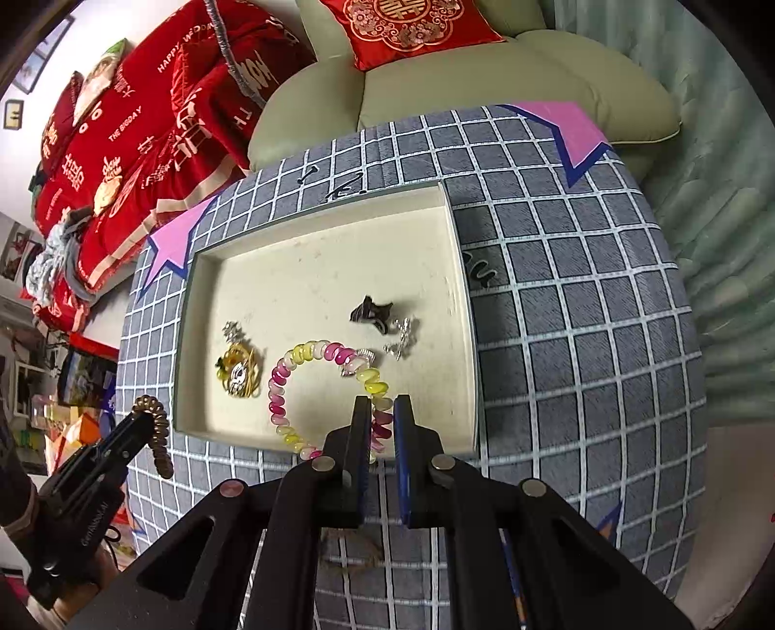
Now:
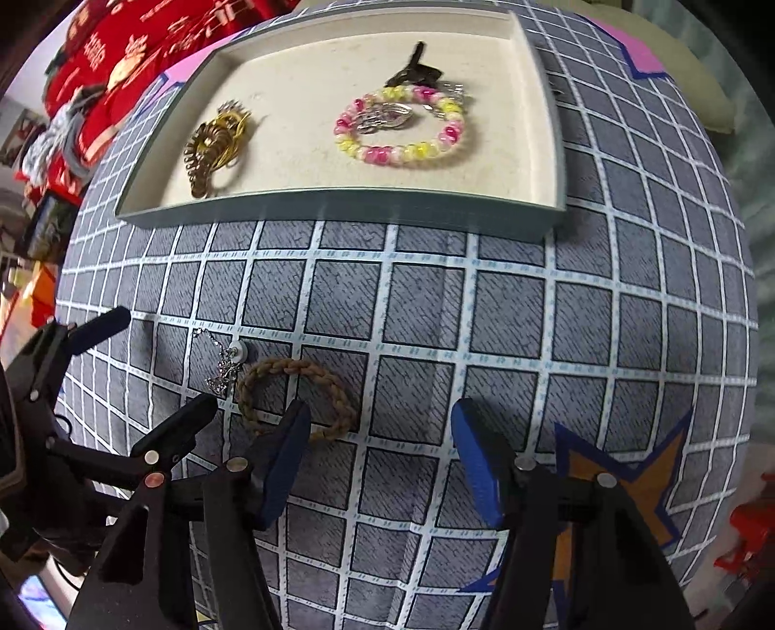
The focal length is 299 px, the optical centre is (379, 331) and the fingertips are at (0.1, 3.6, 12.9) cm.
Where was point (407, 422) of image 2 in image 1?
[410, 551]
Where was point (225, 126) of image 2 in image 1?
[240, 362]
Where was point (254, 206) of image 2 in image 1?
[286, 450]
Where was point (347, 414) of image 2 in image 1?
[376, 554]
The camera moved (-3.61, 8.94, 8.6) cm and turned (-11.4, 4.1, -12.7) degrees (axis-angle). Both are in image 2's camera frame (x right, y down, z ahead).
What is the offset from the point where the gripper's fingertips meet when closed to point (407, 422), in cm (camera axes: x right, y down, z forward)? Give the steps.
Match in image 1: (410, 551)
Lens distortion: too large to triangulate
Depth ≈ 12.0 cm
Right of the camera ≈ 1.2 cm
Down from the camera ≈ 3.8 cm
From the fingertips = (right, down, depth) − fingertips = (1.2, 3.8, 12.0) − (0.1, 3.6, 12.9) = (1.1, 0.2, -0.9) cm
Would the fingertips close on that exact spot? yes
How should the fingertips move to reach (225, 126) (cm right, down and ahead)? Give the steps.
Match in image 1: (240, 362)
Lens distortion: too large to triangulate
Depth ≈ 14.5 cm
Right of the camera ≈ -10.3 cm
Down from the camera ≈ -13.7 cm
From the fingertips = (right, down, depth) − fingertips = (-10.3, -13.7, 14.5) − (0.1, 3.6, 12.9) = (-10.4, -17.3, 1.6) cm
Would the fingertips close on that exact spot? no
